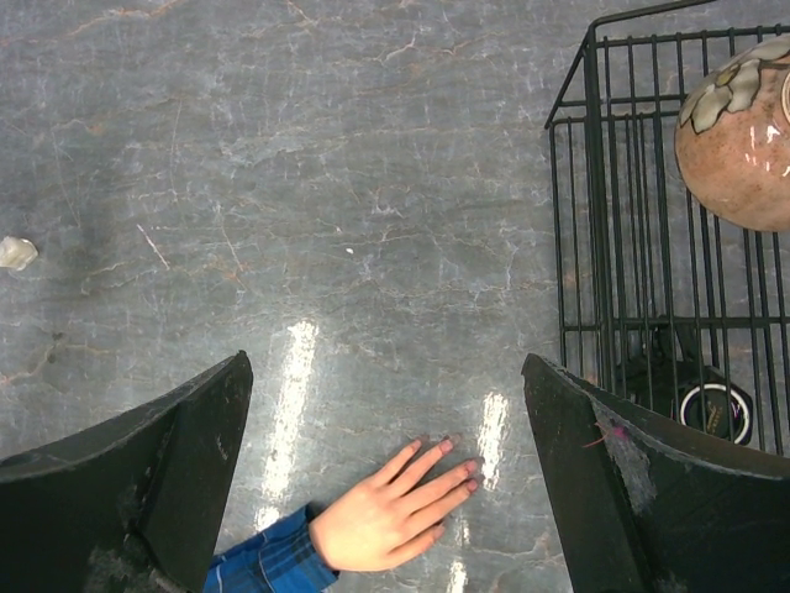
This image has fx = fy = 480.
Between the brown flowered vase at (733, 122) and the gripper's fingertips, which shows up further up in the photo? the brown flowered vase at (733, 122)
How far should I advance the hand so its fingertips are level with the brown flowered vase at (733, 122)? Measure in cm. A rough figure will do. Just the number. 20
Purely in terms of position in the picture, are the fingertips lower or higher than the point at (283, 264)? lower
